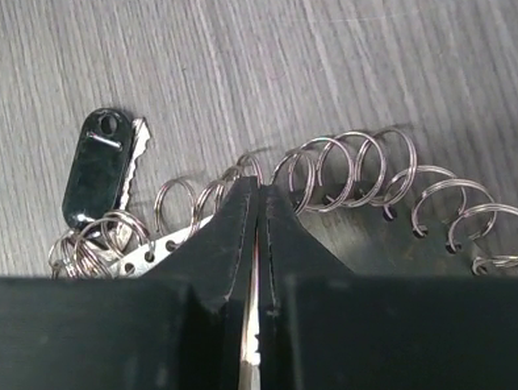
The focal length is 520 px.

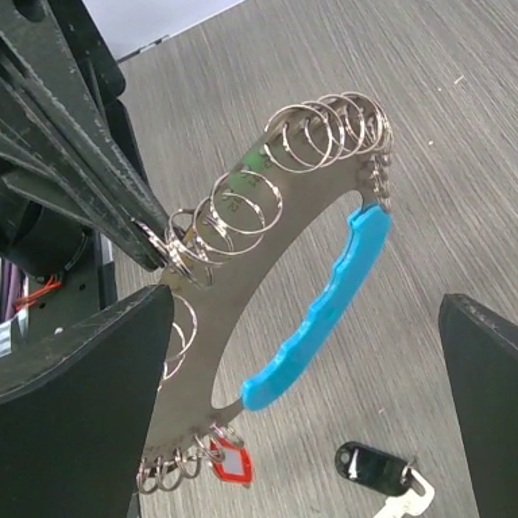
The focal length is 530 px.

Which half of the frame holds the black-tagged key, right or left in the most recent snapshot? right
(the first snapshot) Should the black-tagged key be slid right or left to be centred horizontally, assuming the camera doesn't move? right
